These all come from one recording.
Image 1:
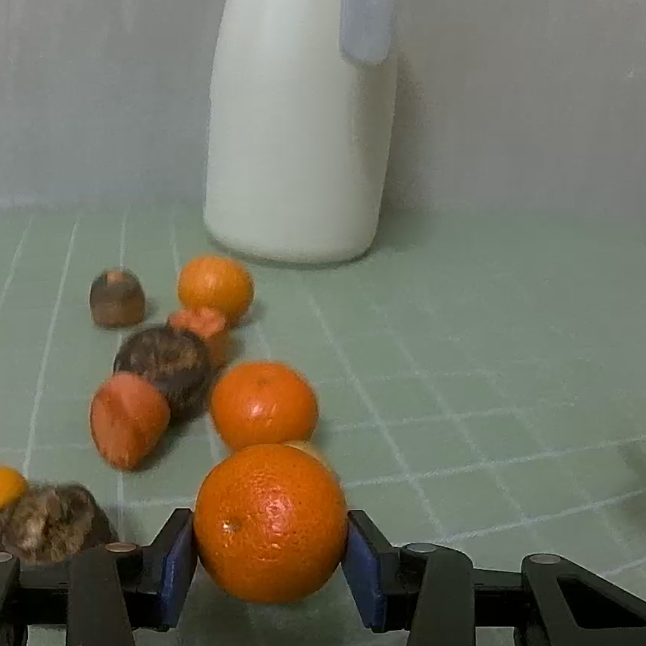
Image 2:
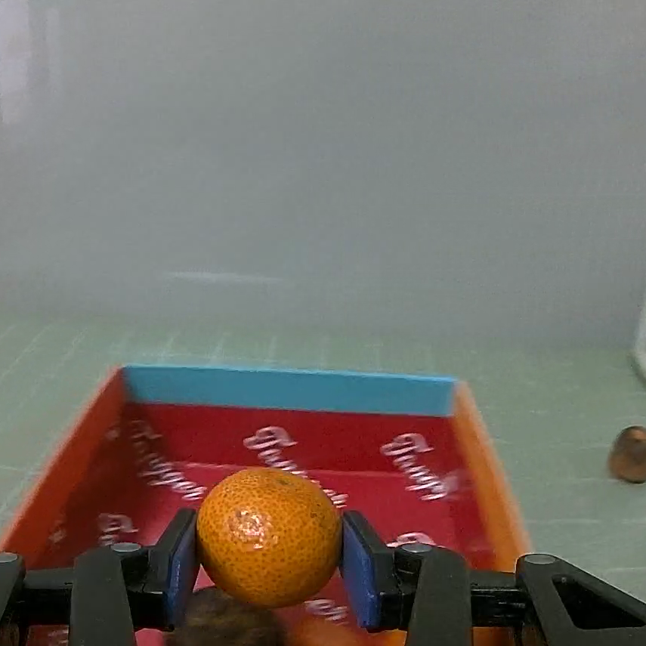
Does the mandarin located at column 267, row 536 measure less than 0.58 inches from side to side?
No

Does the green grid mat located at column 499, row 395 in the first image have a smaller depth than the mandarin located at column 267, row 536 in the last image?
No

